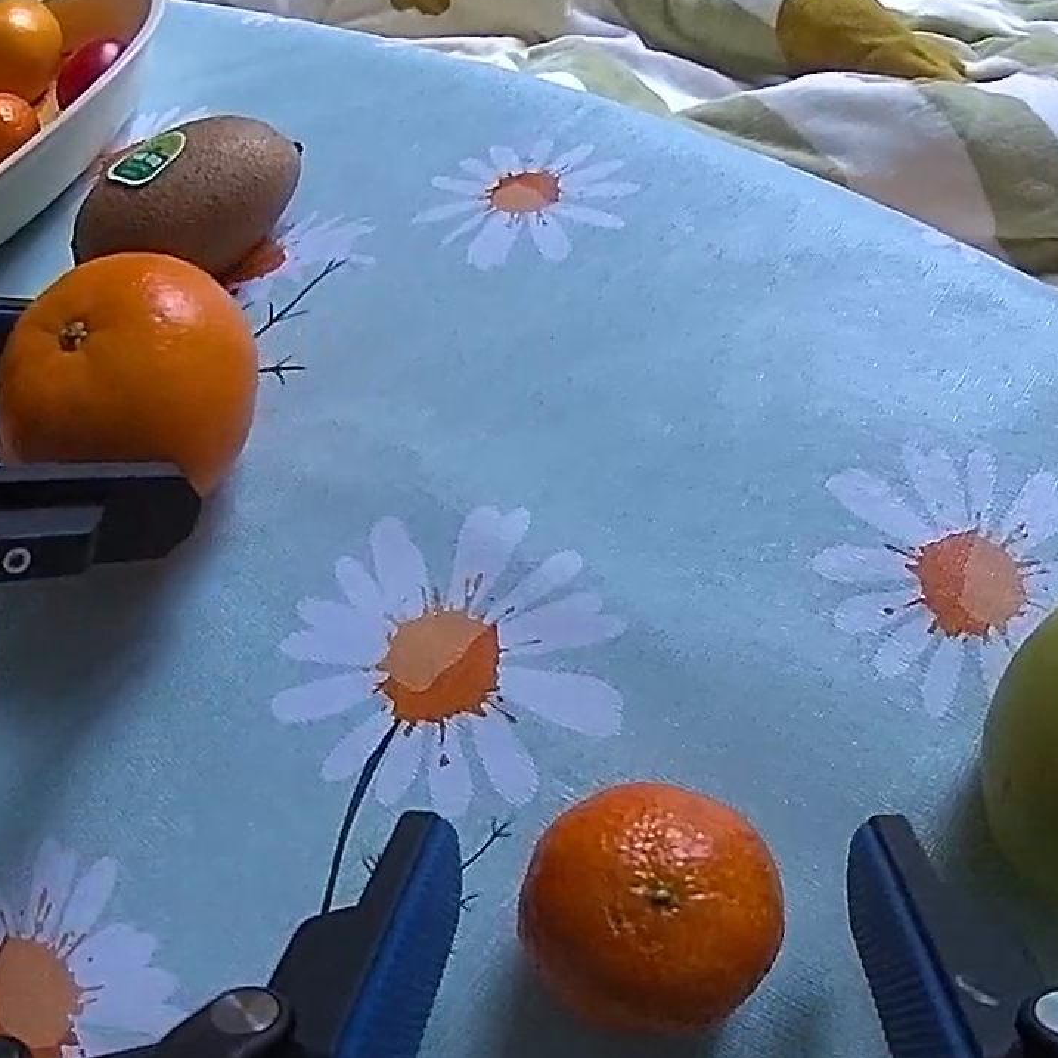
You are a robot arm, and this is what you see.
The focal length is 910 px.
If this photo were rotated 90 degrees counterclockwise, would the kiwi end up nearer the top or bottom? Bottom.
For an arm entering from the left edge of the camera's view, which of the orange located at (648, 890) or the red tomato located at (92, 58) is first in line? The red tomato.
Which of the orange located at (648, 890) or the kiwi survives longer if the picture is cropped upward from its bottom? The kiwi.
If the red tomato located at (92, 58) should be pushed toward the orange located at (648, 890), do the fingers go on its left or right side in the camera image? Left.
Does the kiwi miss out on being the less distant of it and the orange located at (648, 890) from the lens? Yes.
Scanning sideways across the image, starting from which edge, left or right, would the kiwi turn up later? Right.
